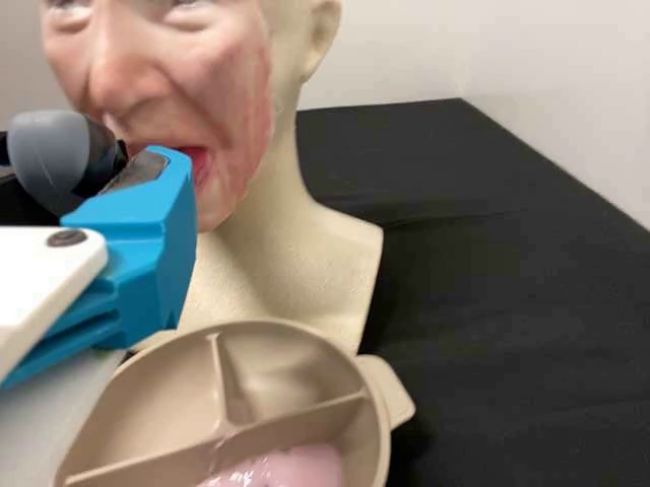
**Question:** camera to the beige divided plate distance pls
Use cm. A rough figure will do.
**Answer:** 29cm.

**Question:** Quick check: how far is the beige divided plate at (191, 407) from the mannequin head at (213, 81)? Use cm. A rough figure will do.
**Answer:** 21cm.

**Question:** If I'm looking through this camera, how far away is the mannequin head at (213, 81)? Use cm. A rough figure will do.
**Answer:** 20cm.

